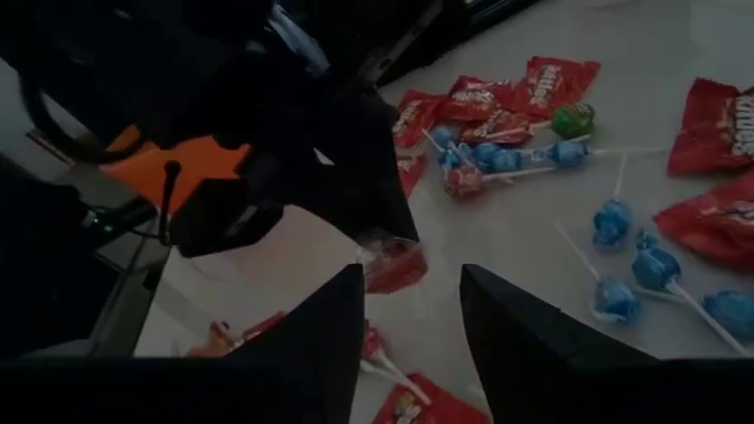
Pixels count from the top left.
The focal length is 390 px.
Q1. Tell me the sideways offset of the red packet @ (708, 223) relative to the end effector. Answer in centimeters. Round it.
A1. Right: 18 cm

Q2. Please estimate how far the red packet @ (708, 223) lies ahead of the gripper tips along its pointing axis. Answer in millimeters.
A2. 106 mm

